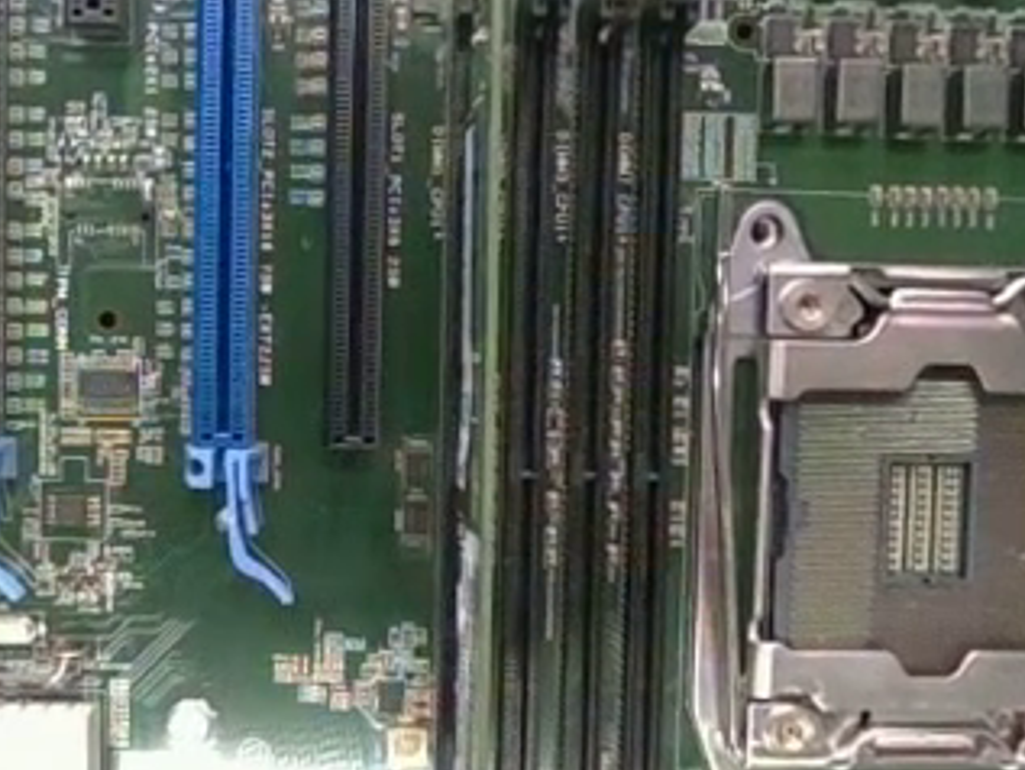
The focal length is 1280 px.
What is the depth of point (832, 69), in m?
0.207
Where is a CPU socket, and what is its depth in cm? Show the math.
Location: (926, 512)
Endpoints: (934, 266), (934, 768)
Size in the image = 768 - 266 = 502 px
Physical size: about 8.3 cm
Depth = focal length * physical size / size in the image = 1280 * 8.3 / 502 = 21.2 cm
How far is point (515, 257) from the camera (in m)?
0.208
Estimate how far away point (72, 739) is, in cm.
20.2
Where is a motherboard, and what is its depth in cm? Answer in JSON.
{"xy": [619, 253], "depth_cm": 20.8}
